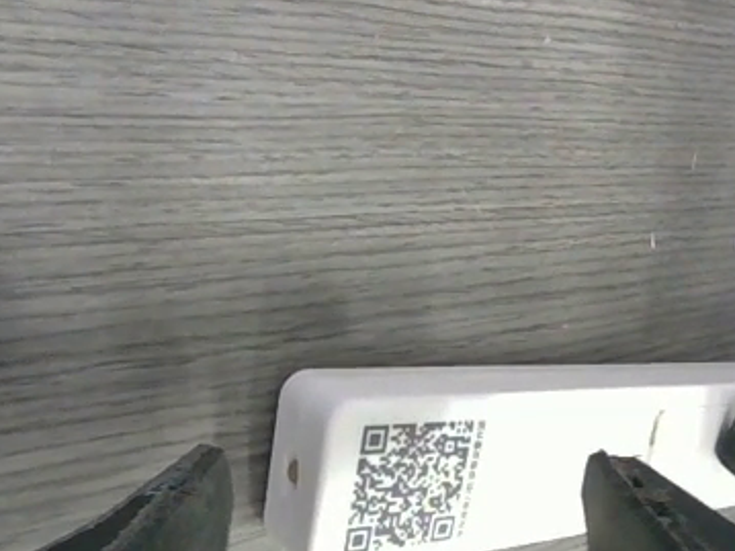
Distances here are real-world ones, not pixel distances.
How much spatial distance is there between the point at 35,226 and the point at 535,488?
0.355 ft

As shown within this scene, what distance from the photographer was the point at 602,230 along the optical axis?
8.07 inches

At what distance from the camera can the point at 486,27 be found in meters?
0.176

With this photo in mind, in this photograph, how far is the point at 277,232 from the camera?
162 mm

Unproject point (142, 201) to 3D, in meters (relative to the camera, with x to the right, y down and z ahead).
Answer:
(-0.036, -0.012, 0.148)

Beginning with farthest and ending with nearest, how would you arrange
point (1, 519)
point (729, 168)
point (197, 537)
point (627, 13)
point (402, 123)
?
1. point (729, 168)
2. point (627, 13)
3. point (402, 123)
4. point (1, 519)
5. point (197, 537)

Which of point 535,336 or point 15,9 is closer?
point 15,9

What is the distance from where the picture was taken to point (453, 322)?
18.7cm

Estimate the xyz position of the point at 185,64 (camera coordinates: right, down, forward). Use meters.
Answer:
(-0.029, -0.033, 0.147)

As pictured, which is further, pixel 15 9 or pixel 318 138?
pixel 318 138

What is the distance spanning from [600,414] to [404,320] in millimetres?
49

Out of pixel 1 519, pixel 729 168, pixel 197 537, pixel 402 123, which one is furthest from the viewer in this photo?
pixel 729 168

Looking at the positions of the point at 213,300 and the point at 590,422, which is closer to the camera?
the point at 213,300

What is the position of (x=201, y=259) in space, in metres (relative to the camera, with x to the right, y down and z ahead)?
(-0.028, -0.002, 0.155)

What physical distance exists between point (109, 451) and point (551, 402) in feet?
0.284

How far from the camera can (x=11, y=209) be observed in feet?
0.452

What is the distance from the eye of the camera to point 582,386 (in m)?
0.187

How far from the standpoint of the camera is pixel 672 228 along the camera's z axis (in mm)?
218

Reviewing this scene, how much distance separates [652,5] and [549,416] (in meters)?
0.094

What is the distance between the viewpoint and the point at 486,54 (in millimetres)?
177

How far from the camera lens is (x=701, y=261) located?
8.94 inches

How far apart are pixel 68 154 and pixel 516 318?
0.331ft

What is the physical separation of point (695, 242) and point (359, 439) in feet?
0.382
